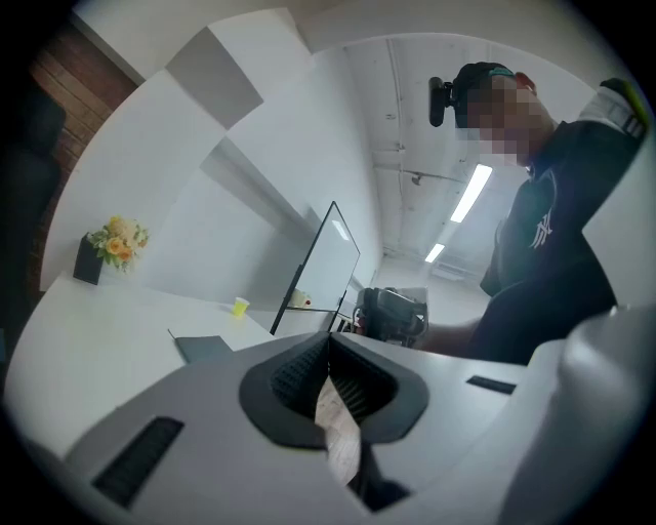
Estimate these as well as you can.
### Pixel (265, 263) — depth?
1.15 m

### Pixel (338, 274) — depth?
1.71 m

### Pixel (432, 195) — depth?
2.42 m

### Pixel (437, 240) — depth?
3.56 m

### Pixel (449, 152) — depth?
1.44 m

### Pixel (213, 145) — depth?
0.45 m

